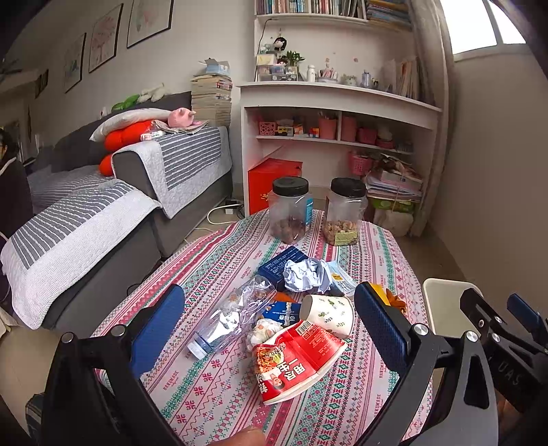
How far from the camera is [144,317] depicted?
0.08 m

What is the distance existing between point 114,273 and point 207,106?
100.3 centimetres

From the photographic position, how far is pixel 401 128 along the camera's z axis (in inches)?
39.98

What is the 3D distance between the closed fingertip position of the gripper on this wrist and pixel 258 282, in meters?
0.28

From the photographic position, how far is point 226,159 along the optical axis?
126.6 cm

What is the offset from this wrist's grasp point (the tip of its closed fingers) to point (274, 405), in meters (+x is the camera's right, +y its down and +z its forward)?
(0.007, 0.223, 0.091)

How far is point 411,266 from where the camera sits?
32.91 inches

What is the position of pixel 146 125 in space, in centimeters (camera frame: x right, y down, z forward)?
(-59.5, -48.7, 80.5)

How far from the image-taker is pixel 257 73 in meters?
1.00

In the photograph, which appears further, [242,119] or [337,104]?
[242,119]

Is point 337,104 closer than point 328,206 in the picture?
No

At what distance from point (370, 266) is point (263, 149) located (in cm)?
106.1

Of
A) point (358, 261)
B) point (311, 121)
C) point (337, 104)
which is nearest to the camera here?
point (358, 261)

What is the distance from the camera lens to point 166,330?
8.6cm

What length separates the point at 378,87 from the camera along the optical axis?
37.18 inches

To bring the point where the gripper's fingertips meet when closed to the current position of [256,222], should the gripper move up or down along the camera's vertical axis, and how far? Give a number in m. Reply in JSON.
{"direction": "up", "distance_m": 0.049}

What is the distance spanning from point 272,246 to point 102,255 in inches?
19.52

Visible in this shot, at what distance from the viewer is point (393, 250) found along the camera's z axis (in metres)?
0.53

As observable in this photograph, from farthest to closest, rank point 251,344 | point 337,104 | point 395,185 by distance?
1. point 395,185
2. point 337,104
3. point 251,344

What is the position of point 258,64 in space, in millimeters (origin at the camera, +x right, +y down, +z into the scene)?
(-65, -928, 945)

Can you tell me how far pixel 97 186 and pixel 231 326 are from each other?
0.88m

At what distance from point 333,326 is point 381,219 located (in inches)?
35.60

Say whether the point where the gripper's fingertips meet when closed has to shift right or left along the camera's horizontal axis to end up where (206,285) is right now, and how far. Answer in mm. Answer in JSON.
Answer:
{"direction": "left", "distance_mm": 139}

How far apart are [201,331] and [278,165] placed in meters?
1.09

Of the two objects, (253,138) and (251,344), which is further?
(253,138)

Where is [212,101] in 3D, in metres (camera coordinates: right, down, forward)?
(-0.331, -0.722, 1.029)

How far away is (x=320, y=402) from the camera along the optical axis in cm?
22.1
